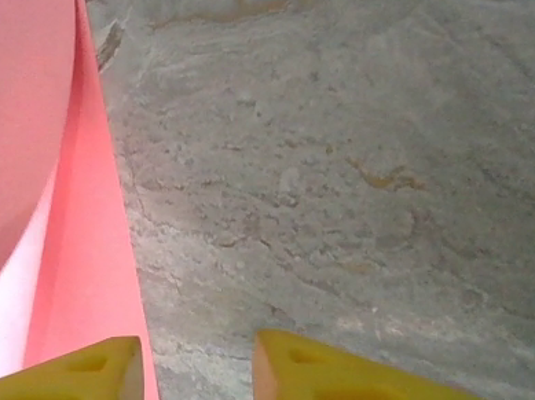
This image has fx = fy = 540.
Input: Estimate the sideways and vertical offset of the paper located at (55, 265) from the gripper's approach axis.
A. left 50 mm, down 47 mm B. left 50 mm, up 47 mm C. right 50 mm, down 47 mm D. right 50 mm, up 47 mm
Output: A
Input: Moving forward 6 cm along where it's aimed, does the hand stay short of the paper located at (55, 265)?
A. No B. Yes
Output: B
